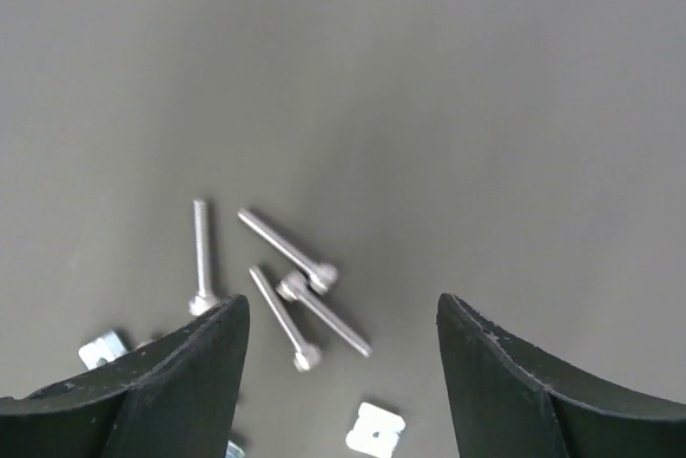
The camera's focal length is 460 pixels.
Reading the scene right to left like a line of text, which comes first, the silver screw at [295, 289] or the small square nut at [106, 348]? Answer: the silver screw
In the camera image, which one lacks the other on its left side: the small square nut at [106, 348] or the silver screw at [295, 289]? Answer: the small square nut
